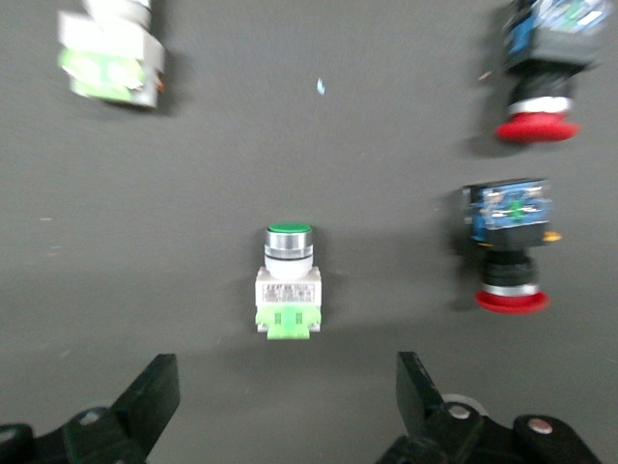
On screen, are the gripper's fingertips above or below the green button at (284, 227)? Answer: below
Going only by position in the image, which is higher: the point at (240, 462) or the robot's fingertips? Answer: the robot's fingertips
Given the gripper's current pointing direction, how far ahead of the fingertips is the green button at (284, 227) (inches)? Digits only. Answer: 2.2
